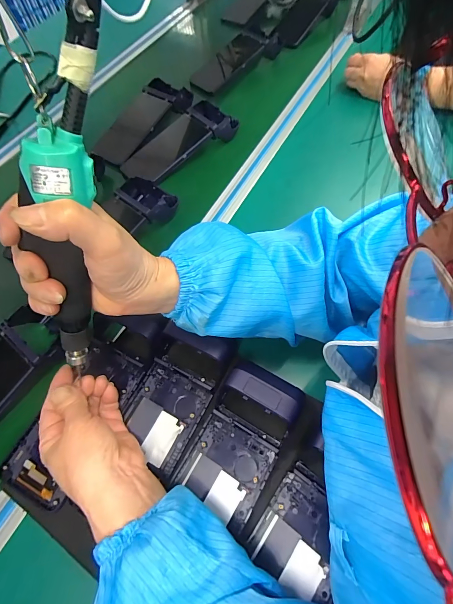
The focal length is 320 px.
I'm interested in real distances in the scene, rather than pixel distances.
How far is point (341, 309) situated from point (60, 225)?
27.5cm

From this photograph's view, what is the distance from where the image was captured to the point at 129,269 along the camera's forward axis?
9.18 inches

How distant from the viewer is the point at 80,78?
0.180 metres

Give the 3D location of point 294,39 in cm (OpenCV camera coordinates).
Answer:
(15.6, -60.2, 72.4)

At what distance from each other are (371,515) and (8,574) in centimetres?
35.5

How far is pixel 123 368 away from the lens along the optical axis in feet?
1.230

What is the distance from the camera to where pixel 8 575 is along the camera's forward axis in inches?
12.30

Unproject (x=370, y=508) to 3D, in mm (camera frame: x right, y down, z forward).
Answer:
(91, 130, 199)

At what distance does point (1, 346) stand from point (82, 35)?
1.142ft

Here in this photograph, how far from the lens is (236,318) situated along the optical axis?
0.293m

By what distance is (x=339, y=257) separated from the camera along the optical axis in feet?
1.054

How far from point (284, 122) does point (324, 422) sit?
1.866 ft

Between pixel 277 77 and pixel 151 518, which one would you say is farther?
pixel 277 77

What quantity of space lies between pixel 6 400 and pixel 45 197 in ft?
0.896

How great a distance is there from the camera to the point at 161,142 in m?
0.569

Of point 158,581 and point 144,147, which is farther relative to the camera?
point 144,147

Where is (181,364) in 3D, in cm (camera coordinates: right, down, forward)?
(-5.3, 7.5, 37.8)

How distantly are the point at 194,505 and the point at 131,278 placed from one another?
0.186m

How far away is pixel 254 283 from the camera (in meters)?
0.291

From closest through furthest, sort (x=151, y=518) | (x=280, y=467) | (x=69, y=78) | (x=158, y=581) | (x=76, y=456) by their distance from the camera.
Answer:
(x=69, y=78)
(x=158, y=581)
(x=151, y=518)
(x=76, y=456)
(x=280, y=467)

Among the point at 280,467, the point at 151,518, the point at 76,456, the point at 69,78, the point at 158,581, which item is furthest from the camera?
the point at 280,467

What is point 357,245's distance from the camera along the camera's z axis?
0.299 meters

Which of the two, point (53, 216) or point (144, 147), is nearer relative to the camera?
point (53, 216)
